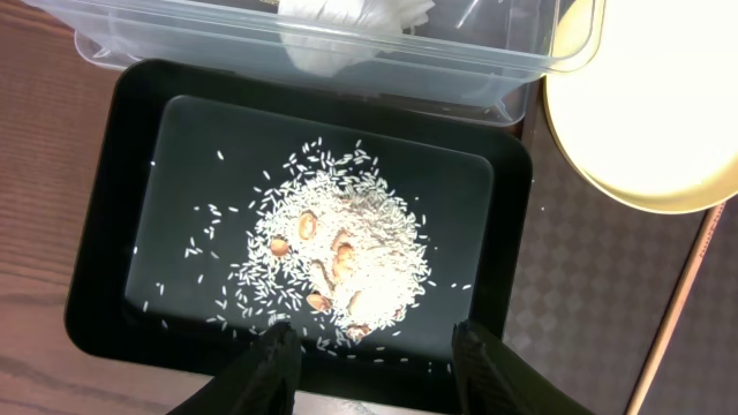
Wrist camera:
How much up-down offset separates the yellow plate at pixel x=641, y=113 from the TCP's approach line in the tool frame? Up 12 millimetres
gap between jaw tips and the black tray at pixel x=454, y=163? 205 millimetres
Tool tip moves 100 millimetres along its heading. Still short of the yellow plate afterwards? Yes
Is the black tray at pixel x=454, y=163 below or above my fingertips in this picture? Above
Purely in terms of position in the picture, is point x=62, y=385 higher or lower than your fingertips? Lower
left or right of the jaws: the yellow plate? Right
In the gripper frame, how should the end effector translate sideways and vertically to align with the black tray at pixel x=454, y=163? Right 62 millimetres, then down 20 millimetres
